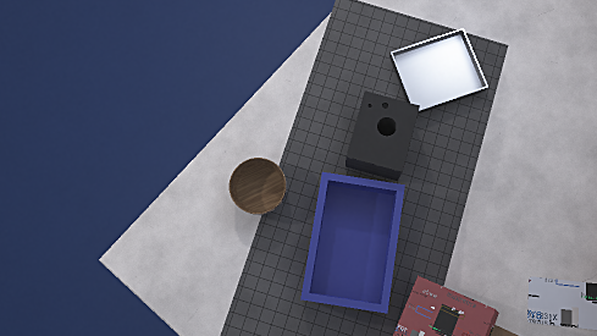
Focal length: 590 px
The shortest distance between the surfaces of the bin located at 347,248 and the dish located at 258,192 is 40mm.
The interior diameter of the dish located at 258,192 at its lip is 65mm.
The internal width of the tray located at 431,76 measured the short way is 81mm.
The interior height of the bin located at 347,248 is 38mm.
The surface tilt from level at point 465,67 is 1 deg.
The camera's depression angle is 79 deg.
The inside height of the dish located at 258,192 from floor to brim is 28mm.
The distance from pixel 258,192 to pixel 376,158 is 158mm.
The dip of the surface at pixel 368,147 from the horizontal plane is 0 deg.
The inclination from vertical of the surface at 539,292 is 90 deg.
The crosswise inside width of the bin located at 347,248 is 81mm.
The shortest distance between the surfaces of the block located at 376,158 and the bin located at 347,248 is 11mm.
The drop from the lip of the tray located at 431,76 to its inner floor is 14mm.
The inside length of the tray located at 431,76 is 97mm.
